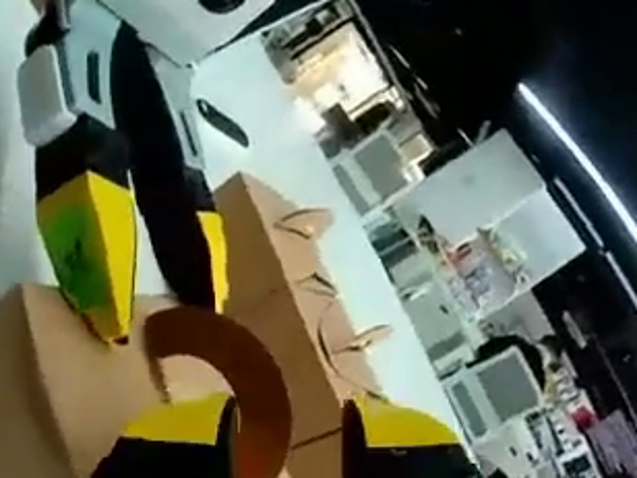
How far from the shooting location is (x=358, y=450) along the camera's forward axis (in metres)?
0.088

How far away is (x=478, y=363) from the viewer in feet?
7.920

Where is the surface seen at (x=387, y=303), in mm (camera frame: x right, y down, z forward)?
(155, 145, 967)

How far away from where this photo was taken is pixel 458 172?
477.2cm

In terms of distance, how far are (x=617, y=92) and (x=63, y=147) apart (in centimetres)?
334.9

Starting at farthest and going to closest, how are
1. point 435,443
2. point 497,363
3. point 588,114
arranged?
point 588,114 → point 497,363 → point 435,443

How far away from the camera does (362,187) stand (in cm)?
276.5

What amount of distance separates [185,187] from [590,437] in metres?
3.381

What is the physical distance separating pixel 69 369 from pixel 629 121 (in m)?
3.428

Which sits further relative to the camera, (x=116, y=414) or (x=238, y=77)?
(x=238, y=77)

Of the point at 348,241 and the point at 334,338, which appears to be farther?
the point at 348,241

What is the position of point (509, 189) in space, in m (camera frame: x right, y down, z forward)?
(2.145, -0.513, 4.545)

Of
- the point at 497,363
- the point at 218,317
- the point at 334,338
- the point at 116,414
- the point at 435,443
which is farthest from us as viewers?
the point at 497,363

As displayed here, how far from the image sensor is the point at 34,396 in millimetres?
93

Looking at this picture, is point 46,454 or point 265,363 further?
point 265,363

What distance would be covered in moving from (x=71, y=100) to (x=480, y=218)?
480.2 centimetres

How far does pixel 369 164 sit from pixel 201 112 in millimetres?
2319

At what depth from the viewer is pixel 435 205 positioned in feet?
15.568

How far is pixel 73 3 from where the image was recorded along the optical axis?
0.421 feet

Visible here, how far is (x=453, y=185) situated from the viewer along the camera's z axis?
15.567 feet

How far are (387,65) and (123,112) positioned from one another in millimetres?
5174

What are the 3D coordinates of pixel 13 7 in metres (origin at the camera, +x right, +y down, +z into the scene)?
(-0.260, -0.193, 0.267)

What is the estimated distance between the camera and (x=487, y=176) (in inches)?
183.17
